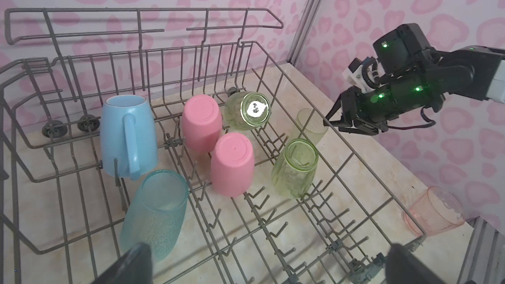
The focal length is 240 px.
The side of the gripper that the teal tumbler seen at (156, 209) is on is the left.
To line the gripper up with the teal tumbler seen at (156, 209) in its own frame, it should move 12.4 cm to the left and 12.8 cm down.
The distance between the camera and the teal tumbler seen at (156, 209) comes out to 28.3 cm.
